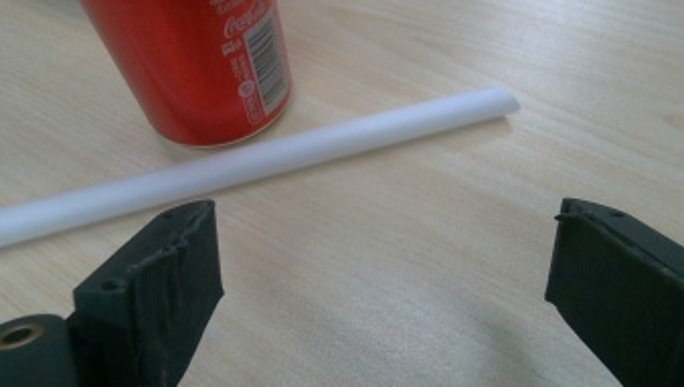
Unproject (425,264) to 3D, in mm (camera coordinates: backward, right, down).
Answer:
(-132, 25, 21)

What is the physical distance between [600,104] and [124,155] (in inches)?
7.05

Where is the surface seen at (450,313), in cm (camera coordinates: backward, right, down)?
(-12.3, 3.0, 3.3)

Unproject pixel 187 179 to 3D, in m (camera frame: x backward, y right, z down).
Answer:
(-0.149, -0.053, -0.005)

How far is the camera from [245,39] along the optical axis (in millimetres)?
131

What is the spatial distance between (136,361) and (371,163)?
0.104 m

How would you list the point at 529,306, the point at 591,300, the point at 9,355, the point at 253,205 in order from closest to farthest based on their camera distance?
the point at 9,355 → the point at 591,300 → the point at 529,306 → the point at 253,205

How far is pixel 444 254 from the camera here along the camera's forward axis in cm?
13.3

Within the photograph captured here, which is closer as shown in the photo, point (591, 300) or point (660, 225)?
point (591, 300)

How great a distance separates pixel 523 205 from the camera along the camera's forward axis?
0.141 meters

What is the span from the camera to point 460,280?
12.8 centimetres

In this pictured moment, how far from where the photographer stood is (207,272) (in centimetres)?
8.9

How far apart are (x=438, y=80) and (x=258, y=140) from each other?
0.248 feet

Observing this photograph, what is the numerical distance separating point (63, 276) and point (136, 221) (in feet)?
0.086

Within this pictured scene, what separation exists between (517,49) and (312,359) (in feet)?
0.489

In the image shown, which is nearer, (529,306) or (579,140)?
(529,306)

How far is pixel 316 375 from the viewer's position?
0.115m

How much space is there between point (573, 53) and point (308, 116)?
4.47 inches

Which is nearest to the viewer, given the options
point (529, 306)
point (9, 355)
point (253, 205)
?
point (9, 355)

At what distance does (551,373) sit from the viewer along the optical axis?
11.3cm

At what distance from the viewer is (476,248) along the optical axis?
0.438ft

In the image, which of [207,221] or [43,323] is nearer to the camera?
[43,323]

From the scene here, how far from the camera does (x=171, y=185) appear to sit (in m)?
0.149
